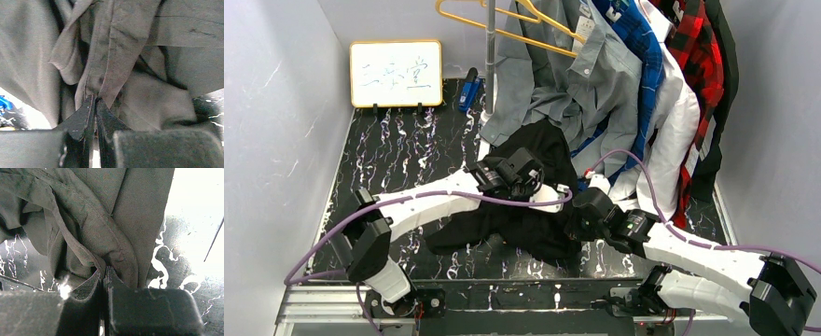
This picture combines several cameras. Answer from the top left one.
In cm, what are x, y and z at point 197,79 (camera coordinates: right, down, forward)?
(8.5, -0.5, 17.7)

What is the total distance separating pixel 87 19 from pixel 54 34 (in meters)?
0.03

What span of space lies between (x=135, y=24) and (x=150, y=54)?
3.9 centimetres

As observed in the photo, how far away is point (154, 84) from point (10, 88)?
7.13 inches

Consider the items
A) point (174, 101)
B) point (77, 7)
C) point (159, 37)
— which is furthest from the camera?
point (174, 101)

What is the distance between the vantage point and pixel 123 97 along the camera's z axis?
0.19 m

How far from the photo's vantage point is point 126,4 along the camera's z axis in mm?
128

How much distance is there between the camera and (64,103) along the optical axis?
0.606ft

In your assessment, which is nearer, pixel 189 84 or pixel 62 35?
pixel 62 35

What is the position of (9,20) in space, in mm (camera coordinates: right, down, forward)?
(-90, -56, 142)

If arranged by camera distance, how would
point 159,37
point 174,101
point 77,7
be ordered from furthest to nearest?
point 174,101
point 159,37
point 77,7

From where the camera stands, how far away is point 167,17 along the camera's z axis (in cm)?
14.5

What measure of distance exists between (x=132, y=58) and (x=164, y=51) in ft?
0.14

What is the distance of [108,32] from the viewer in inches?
5.34

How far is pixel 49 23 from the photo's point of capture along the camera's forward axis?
14.2 cm

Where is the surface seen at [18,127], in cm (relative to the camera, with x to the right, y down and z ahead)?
(-28.6, 13.4, 50.9)

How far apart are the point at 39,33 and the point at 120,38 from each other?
0.07 meters

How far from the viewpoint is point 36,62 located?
164mm

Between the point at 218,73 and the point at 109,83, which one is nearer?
the point at 109,83

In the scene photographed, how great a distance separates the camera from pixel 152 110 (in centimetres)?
18.6

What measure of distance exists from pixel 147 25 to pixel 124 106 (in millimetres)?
98

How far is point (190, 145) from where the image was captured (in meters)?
0.03

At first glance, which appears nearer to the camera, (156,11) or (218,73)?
(156,11)
